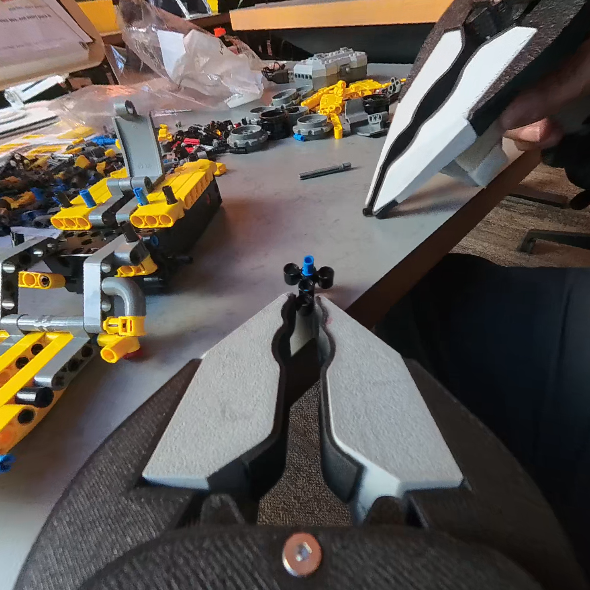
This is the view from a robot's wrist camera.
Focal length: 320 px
Q1. Estimate the distance between the camera and the grey curved panel at pixel (x=139, y=143).
A) 400 mm
B) 1542 mm
C) 786 mm
D) 204 mm
A1. D

Q2. Which is the more faraway one, the point at (x=564, y=119) or the point at (x=507, y=223)?
A) the point at (x=507, y=223)
B) the point at (x=564, y=119)
A2. A

Q3. Say the depth of the grey table at pixel (x=274, y=210).
A) 234 mm
B) 405 mm
A3. A

Q4. Taking depth into account, what's the distance between the grey table at pixel (x=274, y=210) and the grey curved panel at pixel (x=139, y=143)?
A) 337 mm
B) 172 mm
C) 45 mm
D) 88 mm
A4. D

Q5. In this picture, how far from the camera is the point at (x=168, y=98)?
A) 257 mm
B) 148 mm
C) 445 mm
A5. C

Q6. The point at (x=509, y=217) closer than the point at (x=357, y=124)?
A) Yes
B) No
A6. B

Q7. Please determine how far apart the point at (x=509, y=217) and the point at (x=397, y=31) are.
A) 1133 mm
B) 588 mm
A7. A

